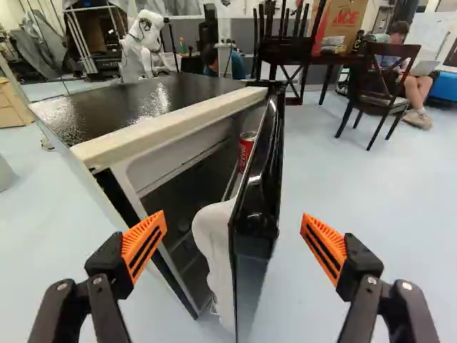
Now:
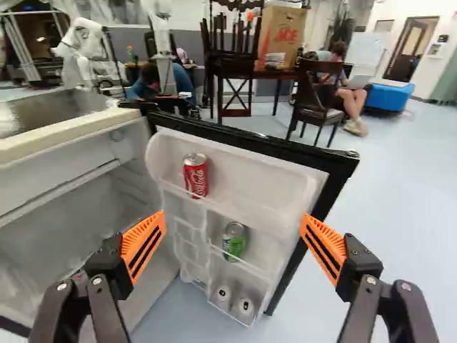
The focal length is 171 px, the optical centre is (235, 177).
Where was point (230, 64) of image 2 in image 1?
[288, 50]
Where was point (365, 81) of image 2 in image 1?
[432, 67]
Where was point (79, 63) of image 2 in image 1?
[142, 55]
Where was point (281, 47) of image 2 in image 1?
[340, 30]
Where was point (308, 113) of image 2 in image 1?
[370, 101]
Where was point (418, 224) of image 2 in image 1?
out of view
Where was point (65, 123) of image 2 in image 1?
[223, 98]
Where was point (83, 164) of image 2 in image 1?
[212, 139]
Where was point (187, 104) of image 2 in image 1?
hidden
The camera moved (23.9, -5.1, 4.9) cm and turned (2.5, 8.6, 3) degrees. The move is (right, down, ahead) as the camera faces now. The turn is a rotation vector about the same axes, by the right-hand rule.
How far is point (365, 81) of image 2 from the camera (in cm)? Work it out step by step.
Match in image 1: (432, 67)
Lens distortion: too large to triangulate
Estimated depth ≈ 250.2 cm
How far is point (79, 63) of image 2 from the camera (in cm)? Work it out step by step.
Match in image 1: (142, 55)
Lens distortion: too large to triangulate
Estimated depth ≈ 177.8 cm
